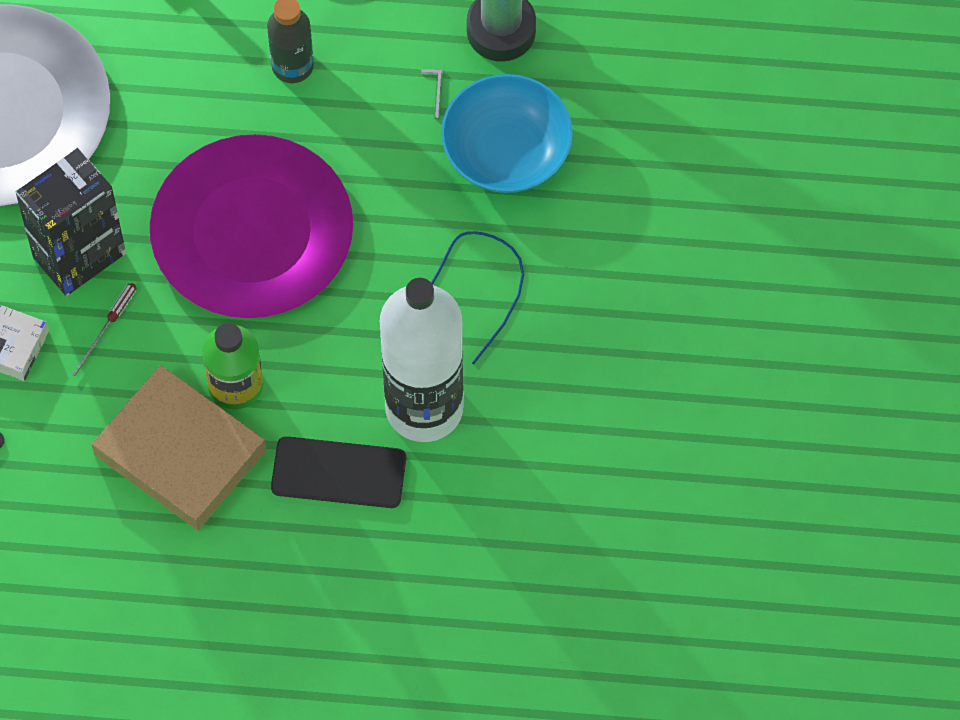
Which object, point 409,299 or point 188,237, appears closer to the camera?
point 409,299

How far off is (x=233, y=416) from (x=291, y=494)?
0.119 meters

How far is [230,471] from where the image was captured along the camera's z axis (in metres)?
4.028

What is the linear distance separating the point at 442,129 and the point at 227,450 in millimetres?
461

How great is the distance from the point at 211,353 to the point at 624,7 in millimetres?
686

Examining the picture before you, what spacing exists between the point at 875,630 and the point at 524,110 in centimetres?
74.1

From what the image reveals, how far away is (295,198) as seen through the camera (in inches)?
165.17

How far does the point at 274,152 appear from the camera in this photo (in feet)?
13.811

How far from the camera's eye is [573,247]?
4.174 meters

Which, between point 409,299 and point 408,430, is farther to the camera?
point 408,430

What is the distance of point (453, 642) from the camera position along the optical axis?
3984mm

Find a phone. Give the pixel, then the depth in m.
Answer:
[338,472], 4.055 m

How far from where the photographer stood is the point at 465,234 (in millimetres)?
4178

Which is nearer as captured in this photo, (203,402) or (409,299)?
(409,299)

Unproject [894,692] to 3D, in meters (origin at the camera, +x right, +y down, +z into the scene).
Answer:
(0.451, 0.361, 3.960)

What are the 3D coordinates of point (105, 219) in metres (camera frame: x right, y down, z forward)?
(-0.418, -0.157, 4.065)

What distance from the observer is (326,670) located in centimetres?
397.1

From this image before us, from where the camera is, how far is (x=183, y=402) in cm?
406.1

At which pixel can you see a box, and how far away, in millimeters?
[71,221], 4010 millimeters
